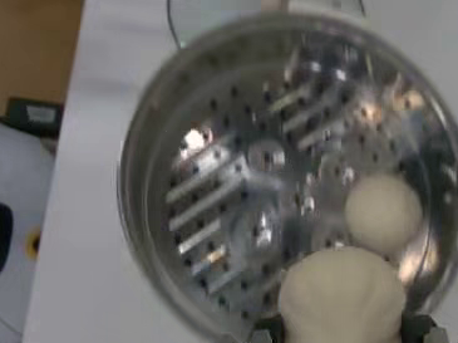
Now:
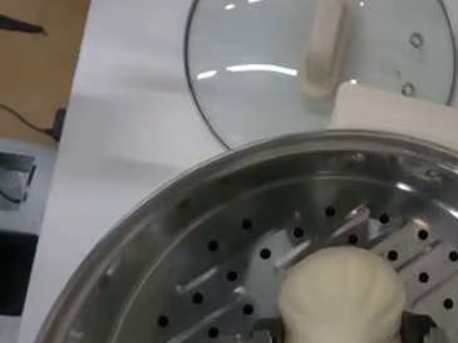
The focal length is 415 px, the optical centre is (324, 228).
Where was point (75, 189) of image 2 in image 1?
[88, 108]
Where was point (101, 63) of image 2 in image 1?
[102, 17]
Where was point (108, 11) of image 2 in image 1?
out of view
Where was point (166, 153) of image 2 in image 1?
hidden
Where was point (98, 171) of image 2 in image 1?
[106, 95]
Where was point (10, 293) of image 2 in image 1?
out of view
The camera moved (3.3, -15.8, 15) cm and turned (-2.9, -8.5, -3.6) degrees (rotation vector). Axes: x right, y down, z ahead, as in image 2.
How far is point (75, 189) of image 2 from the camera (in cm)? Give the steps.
Same point in image 1: (88, 108)
Lens distortion: small
With the camera's turn undone = (88, 108) rotated by (2.9, 8.5, 3.6) degrees = (169, 82)
Parallax in y = 82 − 189 = -107 px
Pixels from centre = 82 − 228 = -146 px
Depth = (focal length × move down − pixels from centre × move ahead) / parallax = (415 × (-15.8) − (-146) × 15) / (-107) = (-6557 − (-2190)) / (-107) = -4367 / (-107) = 40.8 cm
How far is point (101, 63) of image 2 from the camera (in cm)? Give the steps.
Same point in image 1: (102, 17)
Lens distortion: small
With the camera's turn undone = (102, 17) rotated by (2.9, 8.5, 3.6) degrees = (184, -7)
Parallax in x = 184 − 101 = 83 px
Pixels from centre = 184 − 324 = -140 px
Depth = (focal length × move right − pixels from centre × move ahead) / parallax = (415 × 3.3 − (-140) × 15) / 83 = (1369.5 − (-2100)) / 83 = 3469.5 / 83 = 41.8 cm
